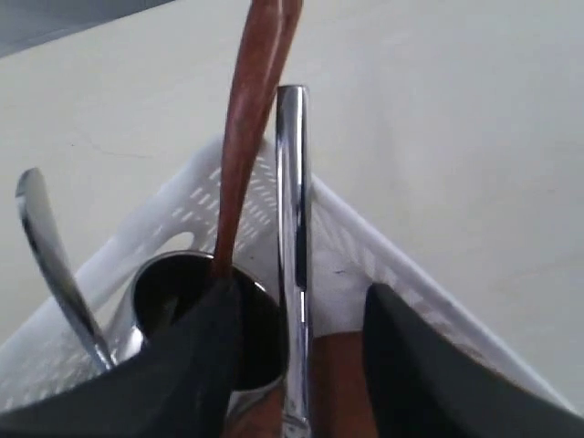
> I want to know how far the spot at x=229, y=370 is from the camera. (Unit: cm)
Looks like 10.6 cm.
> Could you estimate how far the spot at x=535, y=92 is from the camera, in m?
Somewhere near 0.218 m.
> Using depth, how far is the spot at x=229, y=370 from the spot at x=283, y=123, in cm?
I get 7.2 cm.
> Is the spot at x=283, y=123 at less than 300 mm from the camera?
yes
